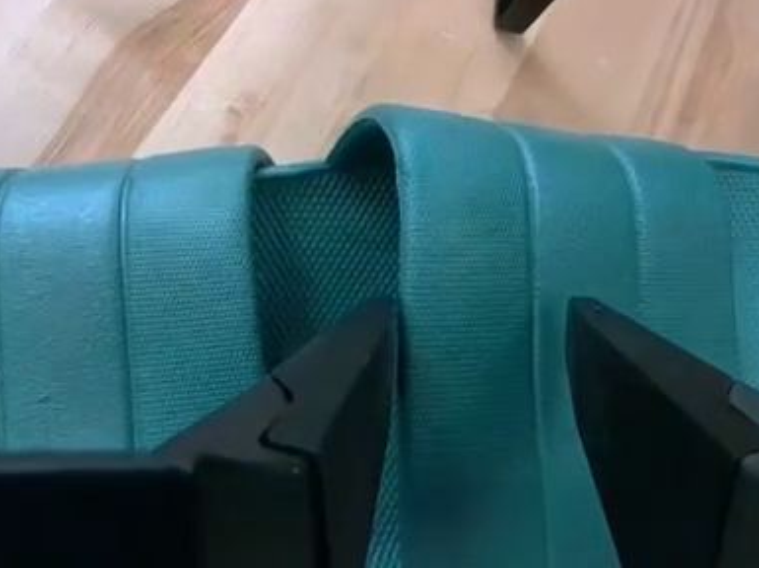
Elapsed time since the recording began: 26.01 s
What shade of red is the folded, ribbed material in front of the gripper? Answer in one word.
Teal
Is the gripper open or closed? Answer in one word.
Open
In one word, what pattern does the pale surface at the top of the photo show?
Woodgrain
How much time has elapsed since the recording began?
26.01 seconds have elapsed since the recording began.
